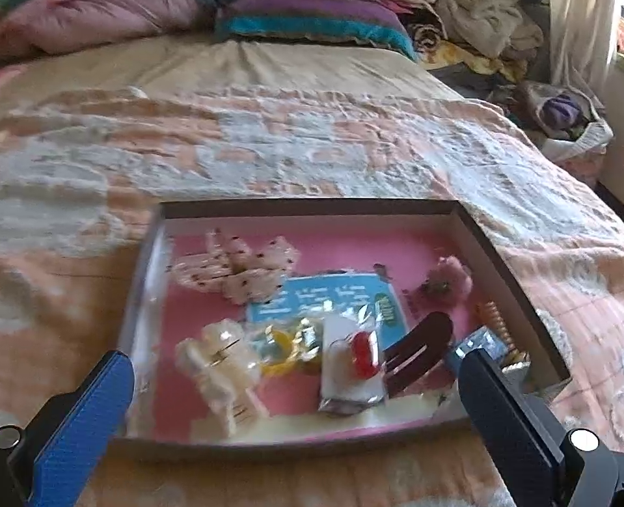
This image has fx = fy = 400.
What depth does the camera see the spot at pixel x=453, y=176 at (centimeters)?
About 52.6 cm.
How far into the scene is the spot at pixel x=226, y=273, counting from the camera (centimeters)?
About 29.7 cm.
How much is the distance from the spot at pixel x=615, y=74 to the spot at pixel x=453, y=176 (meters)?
About 1.557 m.
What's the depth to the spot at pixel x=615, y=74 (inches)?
About 50.3 in.
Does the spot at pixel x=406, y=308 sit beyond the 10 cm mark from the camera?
Yep.
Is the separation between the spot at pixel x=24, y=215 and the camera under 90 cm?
Yep.
